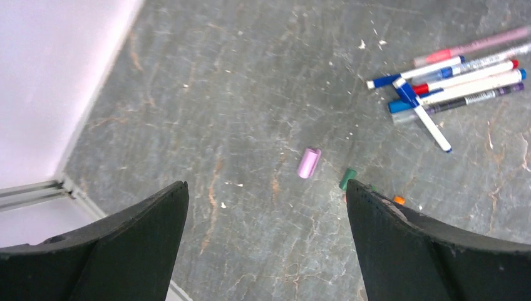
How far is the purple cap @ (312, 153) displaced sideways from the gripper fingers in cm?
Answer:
right by 6.2 centimetres
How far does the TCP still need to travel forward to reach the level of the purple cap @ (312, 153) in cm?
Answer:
about 15.1 centimetres
